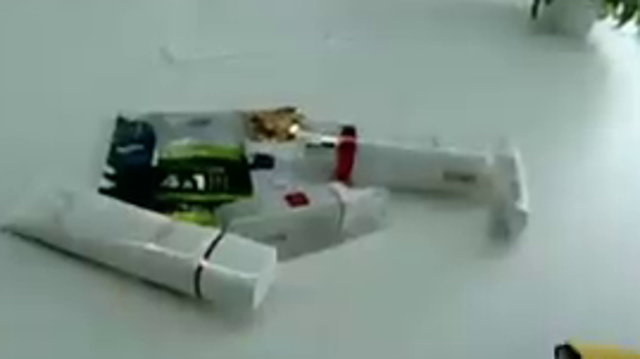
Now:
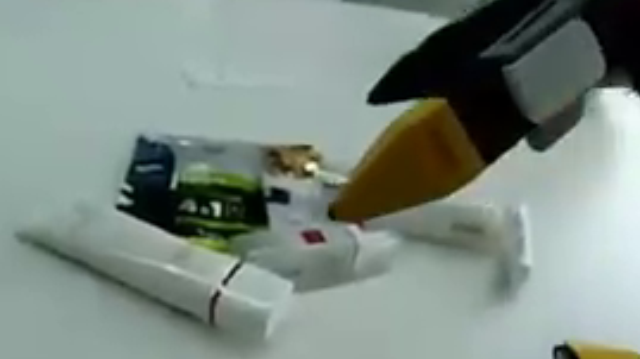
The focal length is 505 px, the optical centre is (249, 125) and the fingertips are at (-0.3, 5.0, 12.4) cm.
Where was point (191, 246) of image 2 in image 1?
[174, 222]
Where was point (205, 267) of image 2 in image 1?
[187, 242]
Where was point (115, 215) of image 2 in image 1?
[97, 199]
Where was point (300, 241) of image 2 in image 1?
[284, 205]
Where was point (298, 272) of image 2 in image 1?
[283, 237]
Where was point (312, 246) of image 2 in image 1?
[296, 209]
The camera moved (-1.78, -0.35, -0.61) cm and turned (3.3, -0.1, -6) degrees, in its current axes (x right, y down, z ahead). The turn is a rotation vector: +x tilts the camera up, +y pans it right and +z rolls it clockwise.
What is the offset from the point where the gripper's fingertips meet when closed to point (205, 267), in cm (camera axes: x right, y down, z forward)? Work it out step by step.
In image 1: (187, 242)
Lens distortion: small
Corrected for the turn = (187, 242) rotated by (-3.3, 0.1, 6) degrees = (173, 266)
Disparity in x = 173 − 205 = -32 px
Pixels from centre = 173 − 249 = -76 px
Depth = (focal length × move right − pixels from centre × move ahead) / disparity = (505 × (-1.78) − (-76) × (-0.61)) / (-32) = (-898.9 − 46.36) / (-32) = -945.26 / (-32) = 29.5 cm
Right of the camera ≈ -2.6 cm
Down from the camera ≈ 8.6 cm
Offset = (right, down, depth) − fingertips = (-2.6, 8.6, 29.5) − (-0.3, 5.0, 12.4) = (-2.3, 3.6, 17.1) cm
If I closed now, would that point be between the fingertips? no
